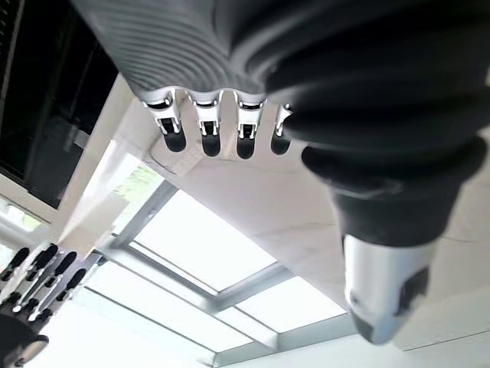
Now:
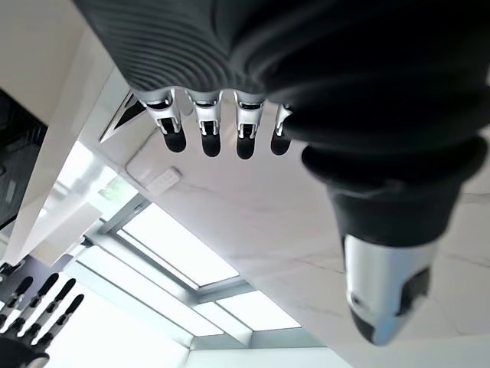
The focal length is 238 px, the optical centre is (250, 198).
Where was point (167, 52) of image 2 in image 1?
on the gripper
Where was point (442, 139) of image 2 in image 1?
on the gripper
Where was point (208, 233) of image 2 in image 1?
[234, 212]
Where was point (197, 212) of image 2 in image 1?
[222, 190]
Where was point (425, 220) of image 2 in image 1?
on the gripper
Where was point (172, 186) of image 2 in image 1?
[197, 164]
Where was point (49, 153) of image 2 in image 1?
hidden
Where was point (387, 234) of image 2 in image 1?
on the gripper
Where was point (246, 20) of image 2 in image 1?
on the gripper
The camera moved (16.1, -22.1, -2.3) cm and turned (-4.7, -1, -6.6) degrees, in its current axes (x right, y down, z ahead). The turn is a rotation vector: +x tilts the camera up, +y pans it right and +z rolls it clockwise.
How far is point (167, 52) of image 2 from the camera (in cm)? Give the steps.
Same point in image 1: it moves with the camera, so can't triangulate
Depth by eye ~ 7.4 cm
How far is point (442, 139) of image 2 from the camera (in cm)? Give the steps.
Same point in image 1: it moves with the camera, so can't triangulate
Depth by eye ~ 5.3 cm
